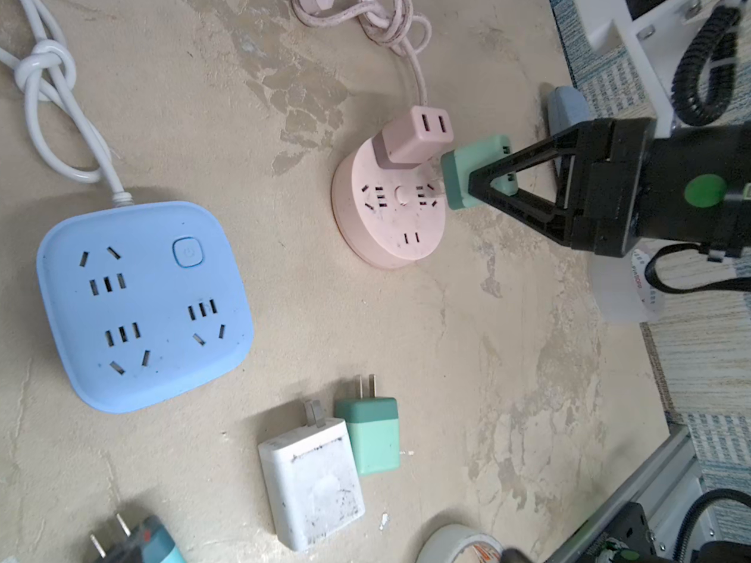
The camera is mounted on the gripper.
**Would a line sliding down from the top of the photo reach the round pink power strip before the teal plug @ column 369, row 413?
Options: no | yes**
yes

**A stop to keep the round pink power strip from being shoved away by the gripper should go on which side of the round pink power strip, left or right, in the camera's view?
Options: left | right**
right

